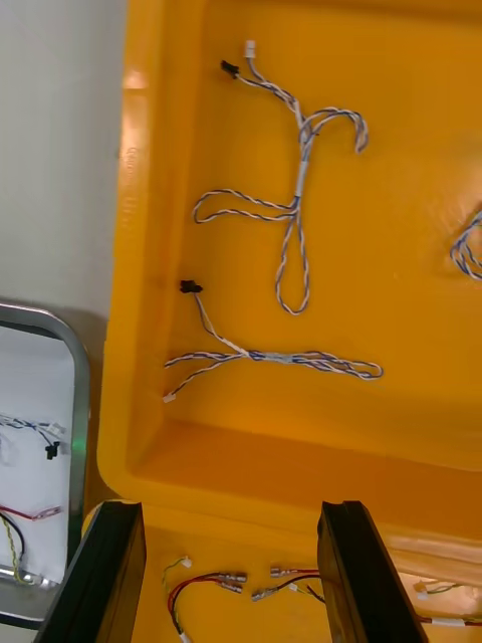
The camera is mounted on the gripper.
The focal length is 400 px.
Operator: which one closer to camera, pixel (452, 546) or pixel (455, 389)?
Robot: pixel (452, 546)
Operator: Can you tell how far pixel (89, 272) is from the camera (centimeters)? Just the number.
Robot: 26.8
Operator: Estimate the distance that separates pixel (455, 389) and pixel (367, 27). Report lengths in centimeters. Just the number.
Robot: 22.4
